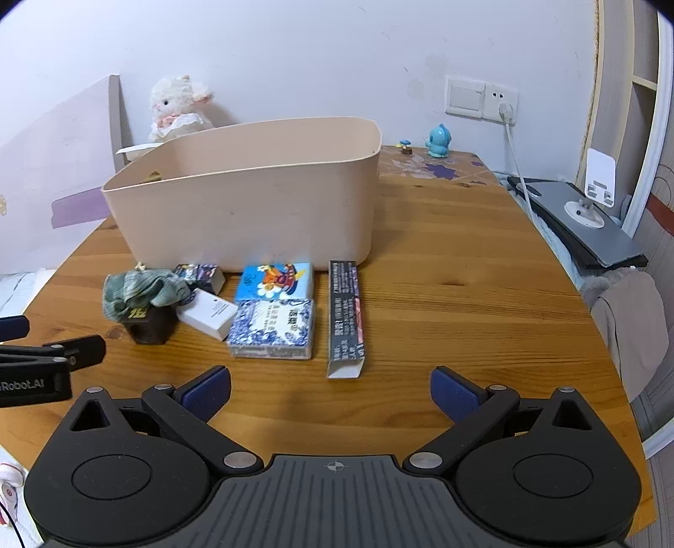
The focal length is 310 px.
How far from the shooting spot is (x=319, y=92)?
575mm

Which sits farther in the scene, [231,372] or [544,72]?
[544,72]

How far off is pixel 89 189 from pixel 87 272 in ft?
1.633

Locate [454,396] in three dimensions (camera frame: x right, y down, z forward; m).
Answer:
(0.046, 0.038, 0.109)

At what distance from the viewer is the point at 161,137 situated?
0.520 meters

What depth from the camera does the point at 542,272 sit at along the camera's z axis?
0.997ft

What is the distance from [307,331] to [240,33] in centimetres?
66.5

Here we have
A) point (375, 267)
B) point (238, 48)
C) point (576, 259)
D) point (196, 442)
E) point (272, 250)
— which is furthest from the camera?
point (238, 48)

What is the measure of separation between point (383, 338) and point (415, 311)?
0.042 m

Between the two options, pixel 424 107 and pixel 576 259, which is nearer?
pixel 576 259

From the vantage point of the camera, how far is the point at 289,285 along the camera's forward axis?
0.885ft

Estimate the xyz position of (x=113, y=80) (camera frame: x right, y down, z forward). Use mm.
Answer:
(-557, -545, 506)

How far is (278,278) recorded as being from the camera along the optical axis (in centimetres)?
27.7

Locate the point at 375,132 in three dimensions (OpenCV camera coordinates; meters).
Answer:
(0.047, -0.188, 0.326)

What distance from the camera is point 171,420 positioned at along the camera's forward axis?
6.9 centimetres

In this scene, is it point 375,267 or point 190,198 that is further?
point 375,267

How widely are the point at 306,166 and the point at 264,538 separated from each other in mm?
229

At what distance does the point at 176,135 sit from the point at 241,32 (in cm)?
27.4

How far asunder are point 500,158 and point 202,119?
682mm

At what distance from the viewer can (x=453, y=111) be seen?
570 millimetres

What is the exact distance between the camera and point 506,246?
0.342m

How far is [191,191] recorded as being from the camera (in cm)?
23.6

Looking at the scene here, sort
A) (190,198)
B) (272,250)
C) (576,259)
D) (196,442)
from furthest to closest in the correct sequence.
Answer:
1. (576,259)
2. (272,250)
3. (190,198)
4. (196,442)
